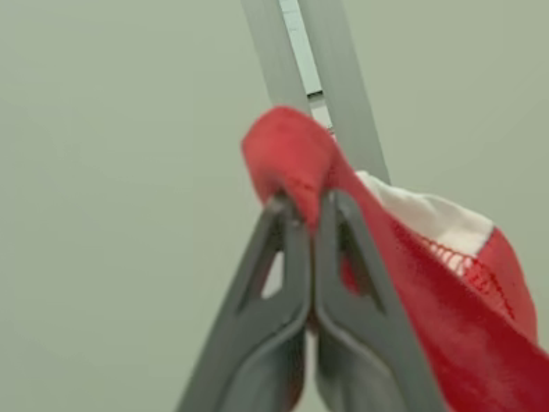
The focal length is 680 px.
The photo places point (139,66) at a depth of fifty-seven centimetres.
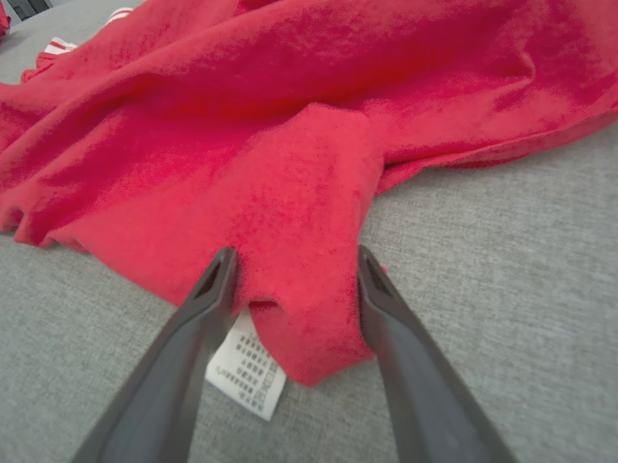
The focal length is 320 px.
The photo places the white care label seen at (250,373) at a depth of ten centimetres.
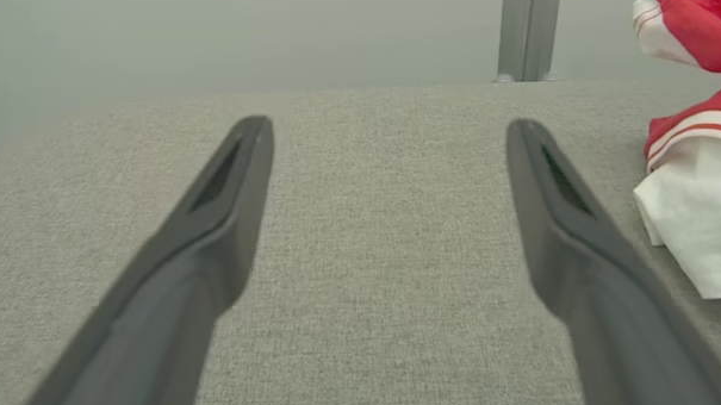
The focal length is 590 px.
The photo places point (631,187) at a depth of thirty-six centimetres.
